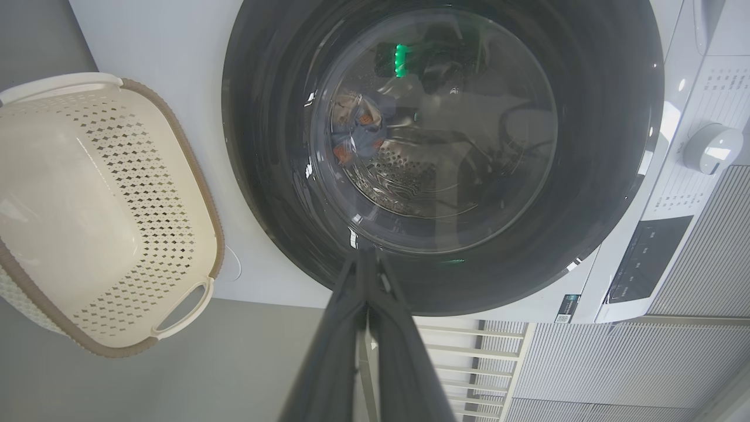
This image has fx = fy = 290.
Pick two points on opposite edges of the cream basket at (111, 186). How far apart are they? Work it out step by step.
True span ~ 30.0 cm
Edge pixels: (111, 75), (111, 356)
Span in the image = 356 - 75 = 281 px
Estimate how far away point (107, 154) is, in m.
0.390
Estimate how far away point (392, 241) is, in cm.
41.2
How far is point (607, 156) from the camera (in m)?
0.289
